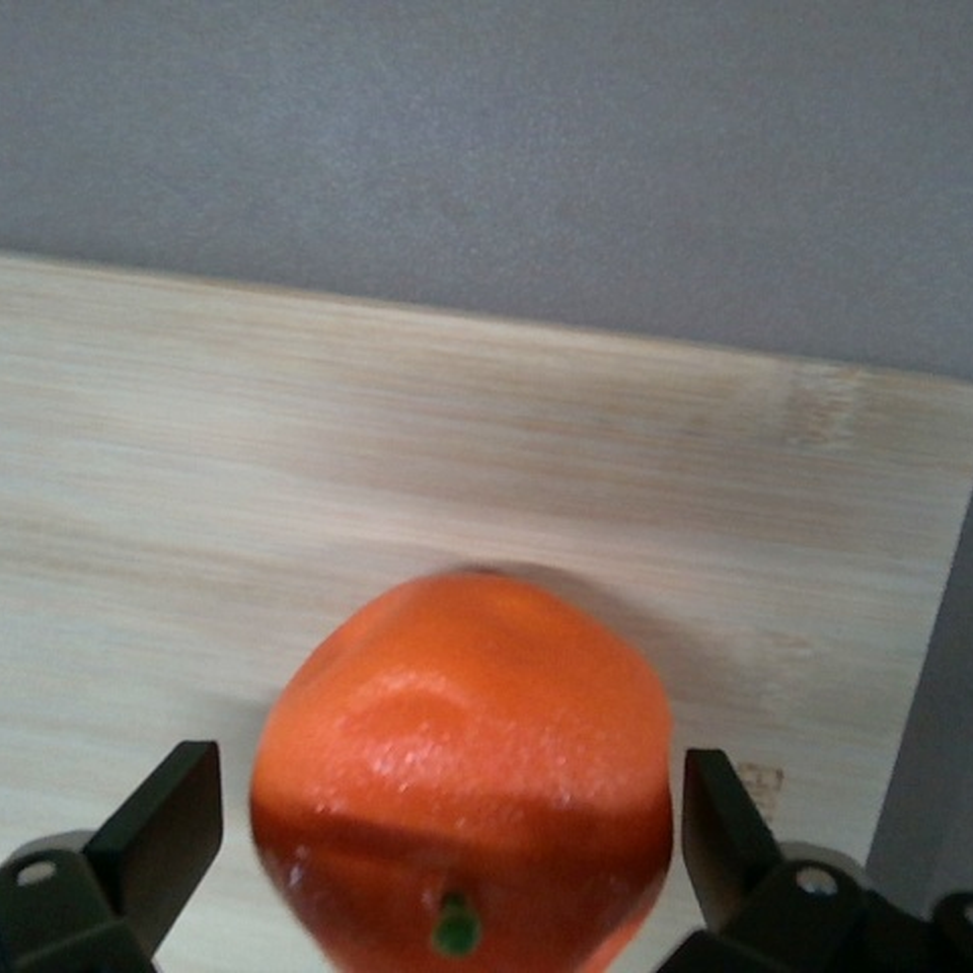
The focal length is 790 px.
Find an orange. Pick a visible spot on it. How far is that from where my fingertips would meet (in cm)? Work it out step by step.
Where the fingertips would meet: at (453, 792), depth ≈ 16.4 cm
Orange: at (463, 799), depth ≈ 12.0 cm
Forward = object depth - fingertip depth = 12.0 - 16.4 = -4.4 cm
Right of the fingertips ≈ 0.4 cm
Down from the fingertips ≈ -1.6 cm
Straight-line distance = √(forward² + right² + down²) = √((-4.4)² + 0.4² + (-1.6)²) = 4.7 cm
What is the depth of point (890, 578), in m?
0.156
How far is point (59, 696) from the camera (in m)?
0.182
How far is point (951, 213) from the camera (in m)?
0.152
